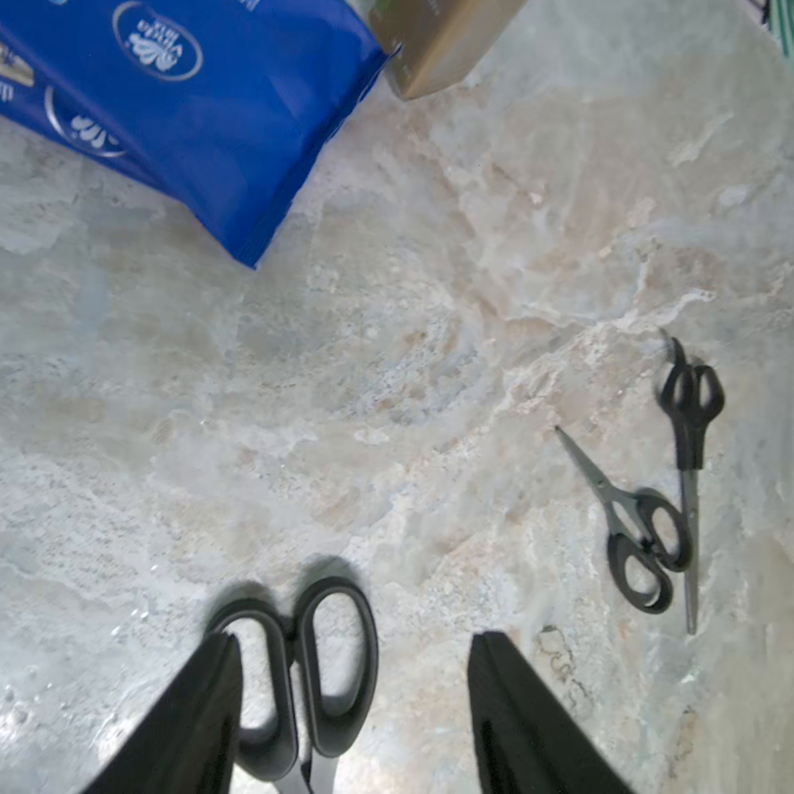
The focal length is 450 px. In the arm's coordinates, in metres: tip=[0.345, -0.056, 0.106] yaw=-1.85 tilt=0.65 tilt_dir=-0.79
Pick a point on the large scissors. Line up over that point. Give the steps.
Large scissors: at (267, 756)
Spot straight below the gripper: (272, 550)
Gap right in the picture ~ 0.000 m
Gap up in the picture ~ -0.076 m
Picture right, in the arm's axes = (cos(yaw), sin(yaw)) = (cos(-1.85), sin(-1.85)) = (-0.276, -0.961)
Picture up, in the arm's axes = (-sin(yaw), cos(yaw)) = (0.961, -0.276)
Move = gap right * picture right + gap up * picture up = 0.000 * (-0.276, -0.961) + (-0.076) * (0.961, -0.276) = (-0.073, 0.021) m
New position = tip + move = (0.345, -0.056) + (-0.073, 0.021) = (0.272, -0.035) m
Distance to move = sqrt((-0.073)**2 + 0.021**2) = 0.076 m
Lined up already (within 0.02 m)? 0.076 >= 0.02, so no
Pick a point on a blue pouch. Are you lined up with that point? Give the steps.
Blue pouch: at (200, 88)
Spot straight below the gripper: (272, 550)
Gap right in the picture ~ -0.034 m
Gap up in the picture ~ 0.158 m
Picture right, in the arm's axes = (cos(yaw), sin(yaw)) = (cos(-1.85), sin(-1.85)) = (-0.276, -0.961)
Picture up, in the arm's axes = (-sin(yaw), cos(yaw)) = (0.961, -0.276)
Move = gap right * picture right + gap up * picture up = -0.034 * (-0.276, -0.961) + 0.158 * (0.961, -0.276) = (0.161, -0.011) m
New position = tip + move = (0.345, -0.056) + (0.161, -0.011) = (0.506, -0.067) m
Distance to move = sqrt(0.161**2 + (-0.011)**2) = 0.161 m
Lined up (within 0.02 m)? 0.161 >= 0.02, so no
